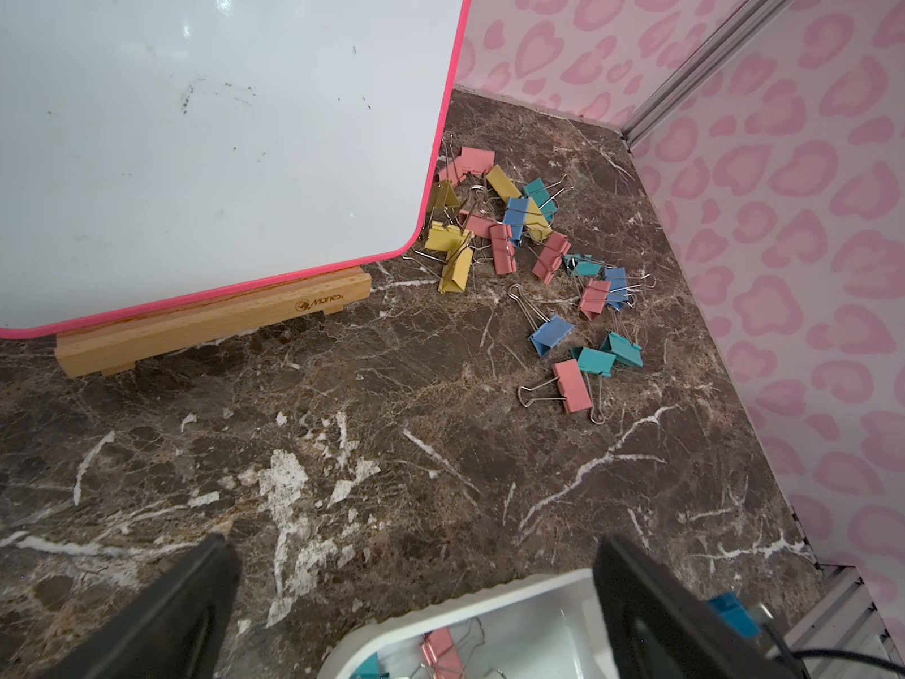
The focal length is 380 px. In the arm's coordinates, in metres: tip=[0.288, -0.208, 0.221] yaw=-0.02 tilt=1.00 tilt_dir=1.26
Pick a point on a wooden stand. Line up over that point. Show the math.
Wooden stand: at (106, 347)
Going straight down, the gripper lands at: (296, 547)
Offset right in the picture: about -0.124 m
Offset up in the picture: about 0.092 m
Picture right, in the arm's axes = (cos(yaw), sin(yaw)) = (cos(-0.02), sin(-0.02)) = (1.000, -0.020)
Picture up, in the arm's axes = (-sin(yaw), cos(yaw)) = (0.020, 1.000)
Move = offset right * picture right + offset up * picture up = -0.124 * (1.000, -0.020) + 0.092 * (0.020, 1.000) = (-0.122, 0.094) m
Goal = tip + move = (0.288, -0.208) + (-0.122, 0.094) = (0.166, -0.114) m
Distance to move = sqrt((-0.122)^2 + 0.094^2) = 0.154 m
Lined up to begin with (within 0.02 m)? 0.154 >= 0.02, so no
